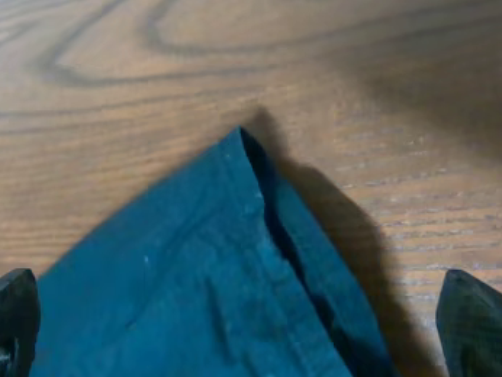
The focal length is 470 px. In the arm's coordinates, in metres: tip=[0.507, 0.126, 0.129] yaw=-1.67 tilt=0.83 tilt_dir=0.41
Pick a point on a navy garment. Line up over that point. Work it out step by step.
Navy garment: pixel (206, 306)
Where the gripper would land: (378, 287)
Error right in the image ≈ -0.086 m
Error up in the image ≈ -0.012 m
Image right, in the arm's axes = (cos(yaw), sin(yaw)) = (cos(-1.67), sin(-1.67)) = (-0.099, -0.995)
Image up, in the arm's axes = (-sin(yaw), cos(yaw)) = (0.995, -0.099)
Move = error right · image right + error up · image up = -0.086 · (-0.099, -0.995) + (-0.012) · (0.995, -0.099) = (-0.003, 0.087) m
Goal = tip + move = (0.507, 0.126) + (-0.003, 0.087) = (0.504, 0.213) m
Distance to move = √((-0.003)² + 0.087²) = 0.087 m
Lined up before the move (within 0.02 m)? 0.087 ≥ 0.02, so no
